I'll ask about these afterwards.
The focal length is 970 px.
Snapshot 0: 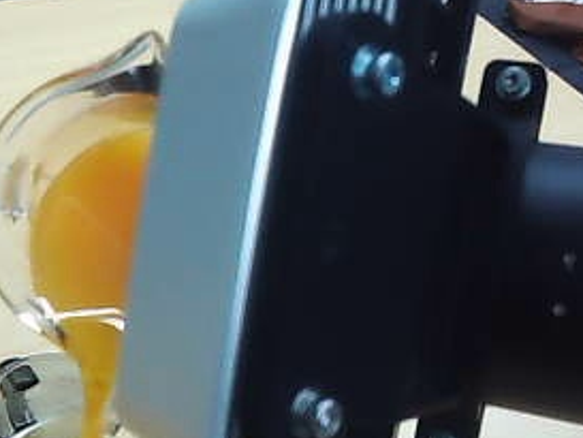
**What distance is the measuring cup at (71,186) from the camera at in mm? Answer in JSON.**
{"answer_mm": 207}

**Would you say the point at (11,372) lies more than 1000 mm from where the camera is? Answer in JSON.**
{"answer": false}

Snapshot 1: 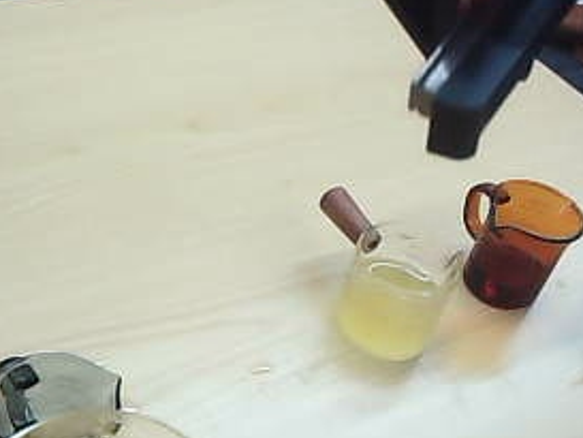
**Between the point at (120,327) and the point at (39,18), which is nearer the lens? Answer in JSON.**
{"answer": "point at (120,327)"}

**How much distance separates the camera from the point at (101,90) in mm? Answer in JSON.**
{"answer_mm": 710}

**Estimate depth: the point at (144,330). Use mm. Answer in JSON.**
{"answer_mm": 539}

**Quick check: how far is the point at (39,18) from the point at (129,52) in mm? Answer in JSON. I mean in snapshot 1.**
{"answer_mm": 78}

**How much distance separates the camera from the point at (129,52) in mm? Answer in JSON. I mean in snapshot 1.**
{"answer_mm": 756}

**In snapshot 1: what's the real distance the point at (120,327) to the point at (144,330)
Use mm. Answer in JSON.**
{"answer_mm": 13}

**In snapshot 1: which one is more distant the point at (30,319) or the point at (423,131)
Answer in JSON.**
{"answer": "point at (423,131)"}

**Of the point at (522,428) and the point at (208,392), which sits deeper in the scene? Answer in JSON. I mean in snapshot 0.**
{"answer": "point at (522,428)"}

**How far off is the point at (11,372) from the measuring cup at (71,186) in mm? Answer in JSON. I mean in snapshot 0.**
{"answer_mm": 257}

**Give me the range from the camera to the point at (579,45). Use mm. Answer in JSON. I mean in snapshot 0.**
{"answer_mm": 2823}

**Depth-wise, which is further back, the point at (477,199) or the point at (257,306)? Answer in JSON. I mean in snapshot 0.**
{"answer": "point at (477,199)"}

